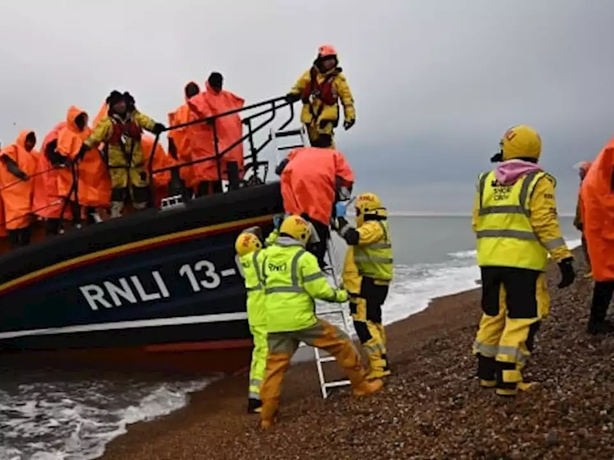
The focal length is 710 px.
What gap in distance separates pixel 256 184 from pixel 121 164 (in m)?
1.41

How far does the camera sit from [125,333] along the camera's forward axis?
23.1ft

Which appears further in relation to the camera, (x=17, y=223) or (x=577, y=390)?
(x=17, y=223)

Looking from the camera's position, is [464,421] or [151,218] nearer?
[464,421]

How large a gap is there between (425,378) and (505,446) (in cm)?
174

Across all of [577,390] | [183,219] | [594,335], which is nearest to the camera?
[577,390]

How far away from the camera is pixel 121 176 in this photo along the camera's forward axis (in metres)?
6.87

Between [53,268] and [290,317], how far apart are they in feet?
10.8

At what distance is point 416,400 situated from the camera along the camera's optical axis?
444 centimetres

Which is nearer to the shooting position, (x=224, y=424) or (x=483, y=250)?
(x=483, y=250)

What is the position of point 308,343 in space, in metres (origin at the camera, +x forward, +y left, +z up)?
(4.82, -0.01, -0.77)

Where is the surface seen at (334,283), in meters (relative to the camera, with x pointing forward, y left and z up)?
(5.76, -0.23, -0.44)

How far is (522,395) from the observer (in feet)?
12.5

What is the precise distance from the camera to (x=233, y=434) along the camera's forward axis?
16.8 feet

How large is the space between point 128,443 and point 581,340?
358cm

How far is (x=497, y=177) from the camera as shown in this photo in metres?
4.04

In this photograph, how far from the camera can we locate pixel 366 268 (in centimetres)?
546

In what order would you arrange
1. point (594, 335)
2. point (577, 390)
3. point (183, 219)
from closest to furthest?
point (577, 390)
point (594, 335)
point (183, 219)

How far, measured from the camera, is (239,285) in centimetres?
648

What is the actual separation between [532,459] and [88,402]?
5.11 metres

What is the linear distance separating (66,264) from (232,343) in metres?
1.79

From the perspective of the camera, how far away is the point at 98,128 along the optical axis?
6555mm

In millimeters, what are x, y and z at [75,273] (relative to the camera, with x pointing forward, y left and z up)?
(6875, 2248, -420)
